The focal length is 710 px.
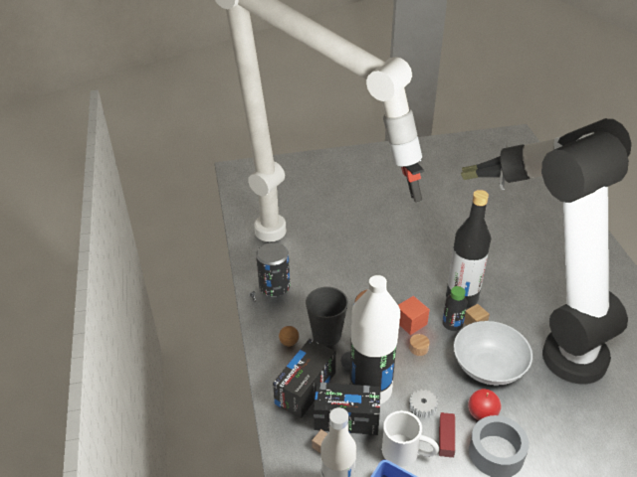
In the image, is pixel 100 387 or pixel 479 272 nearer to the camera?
pixel 100 387

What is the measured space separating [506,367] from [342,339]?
13.83 inches

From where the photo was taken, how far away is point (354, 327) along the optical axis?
1312 mm

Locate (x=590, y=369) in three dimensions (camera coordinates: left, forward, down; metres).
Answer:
(-0.557, 1.455, 0.268)

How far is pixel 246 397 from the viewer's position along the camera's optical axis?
2.410 meters

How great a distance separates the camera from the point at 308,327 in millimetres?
1592

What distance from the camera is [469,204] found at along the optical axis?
191.3 centimetres

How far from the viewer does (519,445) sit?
1333 mm

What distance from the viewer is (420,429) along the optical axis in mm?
1302

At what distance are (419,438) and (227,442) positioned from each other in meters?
1.128

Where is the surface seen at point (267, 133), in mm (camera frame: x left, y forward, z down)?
(117, 1630, -240)

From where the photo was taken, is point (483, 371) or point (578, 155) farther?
point (483, 371)

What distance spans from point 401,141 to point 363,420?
0.543 metres

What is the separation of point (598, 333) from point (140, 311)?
1293mm

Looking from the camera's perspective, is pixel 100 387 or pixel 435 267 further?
pixel 435 267

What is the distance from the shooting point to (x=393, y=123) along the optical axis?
1.374 metres

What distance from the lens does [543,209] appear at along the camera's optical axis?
1895 millimetres

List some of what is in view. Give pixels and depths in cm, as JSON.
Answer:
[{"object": "bottle", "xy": [471, 251], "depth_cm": 151.6}, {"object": "cylinder", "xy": [419, 345], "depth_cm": 152.0}, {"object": "can", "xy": [273, 269], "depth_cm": 160.0}, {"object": "cup", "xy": [326, 307], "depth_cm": 156.4}]
